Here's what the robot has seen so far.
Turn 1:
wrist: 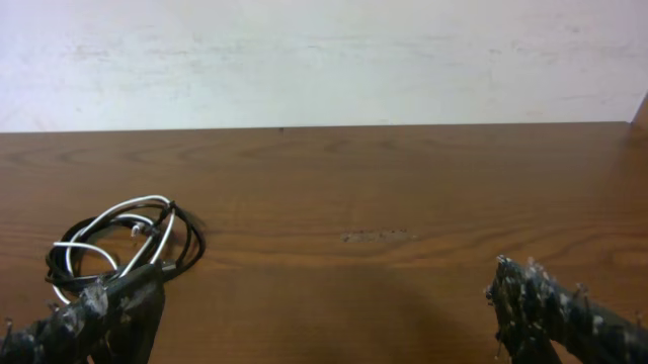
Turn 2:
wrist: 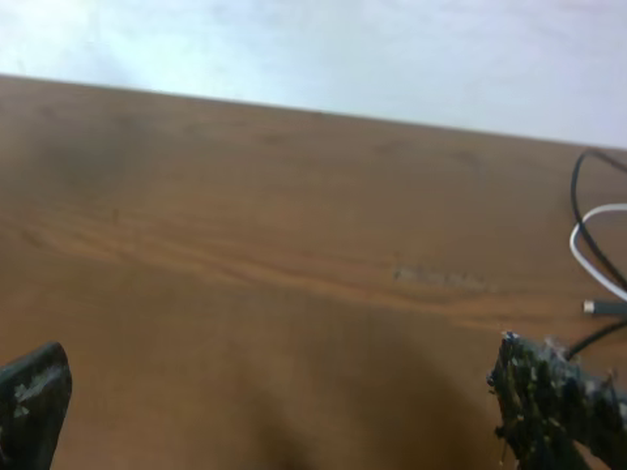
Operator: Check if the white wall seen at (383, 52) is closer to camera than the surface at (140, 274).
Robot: No
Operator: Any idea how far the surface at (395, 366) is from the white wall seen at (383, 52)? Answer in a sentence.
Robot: As the crow flies, the surface at (395, 366) to the white wall seen at (383, 52) is 40.9 cm.
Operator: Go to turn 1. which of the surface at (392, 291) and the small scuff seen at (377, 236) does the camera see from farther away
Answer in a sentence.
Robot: Given the surface at (392, 291) and the small scuff seen at (377, 236), the farther one from the lens is the small scuff seen at (377, 236).
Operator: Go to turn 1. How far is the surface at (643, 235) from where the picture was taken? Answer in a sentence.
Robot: The distance between the lens and the surface at (643, 235) is 35.2 cm.
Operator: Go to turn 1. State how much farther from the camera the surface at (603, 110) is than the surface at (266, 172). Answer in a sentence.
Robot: Relative to the surface at (266, 172), the surface at (603, 110) is further back by 11.6 cm.
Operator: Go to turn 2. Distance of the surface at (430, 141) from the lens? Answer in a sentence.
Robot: The range from the camera to the surface at (430, 141) is 54.4 cm.
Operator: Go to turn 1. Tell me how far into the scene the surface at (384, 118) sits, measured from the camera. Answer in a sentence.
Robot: The distance from the camera to the surface at (384, 118) is 61.0 cm.
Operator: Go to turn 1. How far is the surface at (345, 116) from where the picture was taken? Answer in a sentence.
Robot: The depth at the surface at (345, 116) is 60.8 cm.
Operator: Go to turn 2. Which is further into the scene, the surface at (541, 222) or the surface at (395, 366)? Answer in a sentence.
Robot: Of the surface at (541, 222) and the surface at (395, 366), the camera is farther from the surface at (541, 222).
